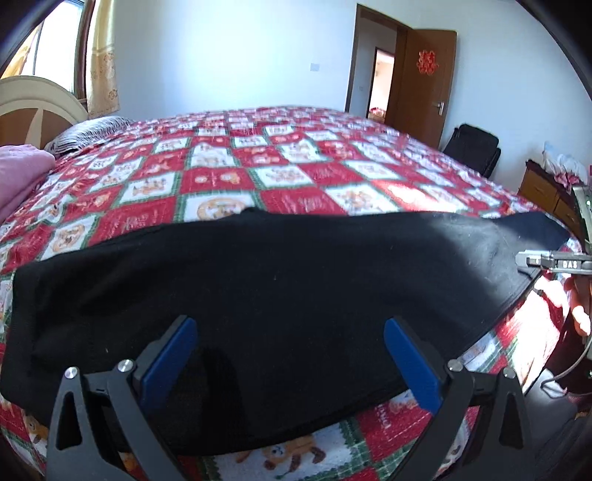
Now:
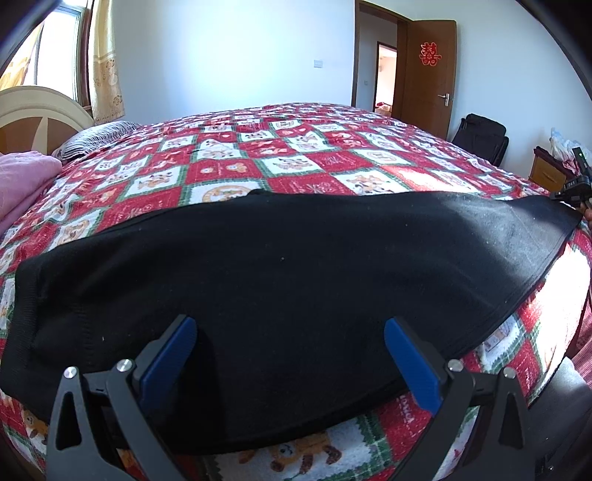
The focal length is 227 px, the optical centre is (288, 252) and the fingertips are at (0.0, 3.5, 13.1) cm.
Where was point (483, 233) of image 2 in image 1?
[466, 254]
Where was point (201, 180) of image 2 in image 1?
[195, 191]
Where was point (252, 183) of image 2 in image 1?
[245, 196]
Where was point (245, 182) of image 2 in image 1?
[239, 195]
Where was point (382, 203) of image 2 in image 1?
[371, 223]
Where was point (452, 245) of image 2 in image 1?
[436, 264]
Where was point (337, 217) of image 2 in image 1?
[328, 239]
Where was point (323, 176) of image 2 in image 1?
[314, 191]
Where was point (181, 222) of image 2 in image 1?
[179, 240]
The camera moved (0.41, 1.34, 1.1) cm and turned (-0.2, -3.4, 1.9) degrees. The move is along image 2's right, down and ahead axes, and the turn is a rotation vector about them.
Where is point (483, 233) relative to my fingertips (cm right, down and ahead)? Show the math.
Match in image 1: (466, 254)
Lens distortion: too large to triangulate
Depth ≈ 16.6 cm
Right of the camera ≈ 19.7 cm
Down from the camera ≈ -1.9 cm
Offset = (right, down, depth) - fingertips = (19.7, -1.9, 16.6) - (0.0, 3.5, 13.1) = (19.7, -5.4, 3.5) cm
If I closed now, would that point be between the fingertips? no
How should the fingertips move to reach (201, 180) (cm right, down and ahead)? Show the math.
Match in image 1: (195, 191)
Lens distortion: too large to triangulate
Depth ≈ 24.5 cm
Right of the camera ≈ -10.4 cm
Down from the camera ≈ -8.5 cm
Offset = (right, down, depth) - fingertips = (-10.4, -8.5, 24.5) - (0.0, 3.5, 13.1) = (-10.4, -12.0, 11.4) cm
If I closed now, would that point be between the fingertips? no
